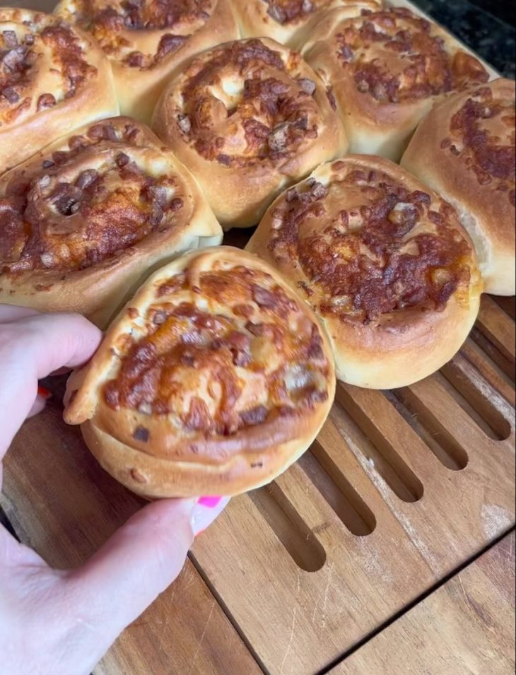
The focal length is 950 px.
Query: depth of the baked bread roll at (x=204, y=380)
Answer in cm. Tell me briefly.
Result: The baked bread roll at (x=204, y=380) lies at roughly 32.7cm from the camera.
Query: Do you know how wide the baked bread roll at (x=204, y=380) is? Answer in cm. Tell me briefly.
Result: Width-wise, the baked bread roll at (x=204, y=380) comes in at 9.0cm.
